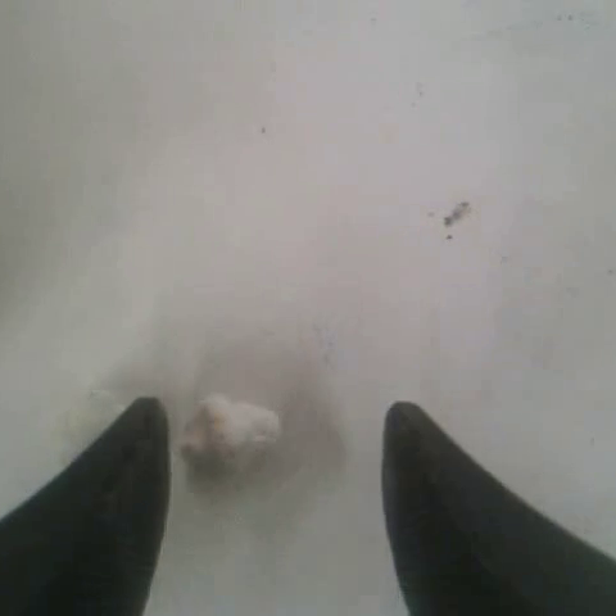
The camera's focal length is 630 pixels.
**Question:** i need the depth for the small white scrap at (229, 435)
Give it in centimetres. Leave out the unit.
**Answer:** 13.9

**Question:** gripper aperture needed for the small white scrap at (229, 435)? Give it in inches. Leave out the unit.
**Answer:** 0.7

